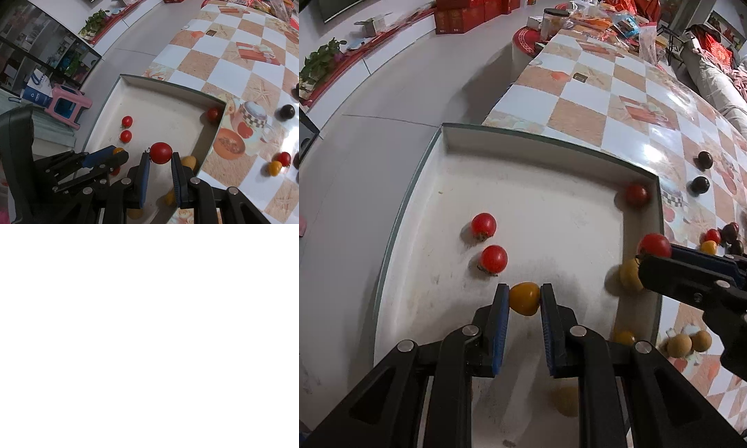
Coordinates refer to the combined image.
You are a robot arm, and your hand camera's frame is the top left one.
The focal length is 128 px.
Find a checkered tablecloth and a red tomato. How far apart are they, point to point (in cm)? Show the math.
Checkered tablecloth: at (235, 76), depth ≈ 18.0 cm
Red tomato: at (160, 152), depth ≈ 11.5 cm
Offset in the image plane ≈ 16.8 cm
Depth offset = 18.0 - 11.5 = 6.5 cm
Total distance = sqrt(offset in the image plane^2 + depth offset^2) = sqrt(16.8^2 + 6.5^2) = 18.0 cm
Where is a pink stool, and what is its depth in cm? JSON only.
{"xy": [66, 105], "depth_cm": 114.1}
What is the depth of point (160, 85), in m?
0.205
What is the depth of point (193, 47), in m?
0.228
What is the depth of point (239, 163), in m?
0.148
